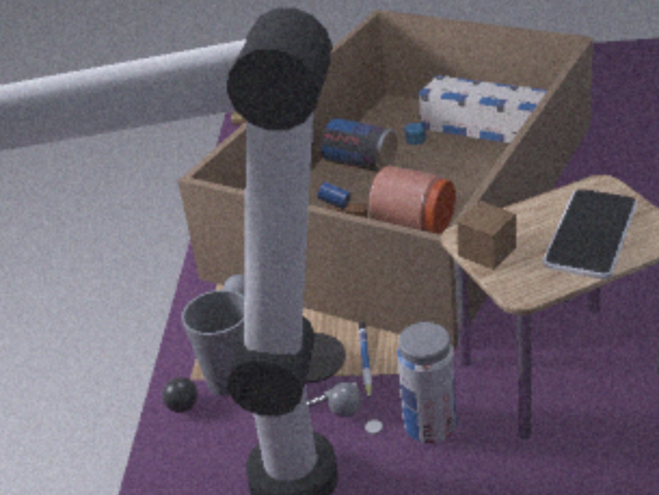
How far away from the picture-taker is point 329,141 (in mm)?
1620

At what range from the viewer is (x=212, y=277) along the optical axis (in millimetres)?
1442

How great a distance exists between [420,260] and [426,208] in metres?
0.218

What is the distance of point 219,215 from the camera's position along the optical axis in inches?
53.43

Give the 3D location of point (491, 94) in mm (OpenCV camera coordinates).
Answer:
(268, -253, 1616)

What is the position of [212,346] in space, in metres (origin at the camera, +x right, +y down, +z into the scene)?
(-0.137, 0.116, 1.200)

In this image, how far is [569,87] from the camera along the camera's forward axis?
4.974 feet

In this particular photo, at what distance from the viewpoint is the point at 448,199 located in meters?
1.458

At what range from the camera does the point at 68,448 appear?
2.184 m

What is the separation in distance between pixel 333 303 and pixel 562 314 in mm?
303

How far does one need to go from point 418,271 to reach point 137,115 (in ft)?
1.627

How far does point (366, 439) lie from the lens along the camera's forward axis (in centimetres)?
118.0

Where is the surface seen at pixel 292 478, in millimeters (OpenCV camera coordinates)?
(-38, 246, 1097)

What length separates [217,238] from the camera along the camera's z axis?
1388 mm

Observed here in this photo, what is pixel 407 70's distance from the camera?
179.1 cm
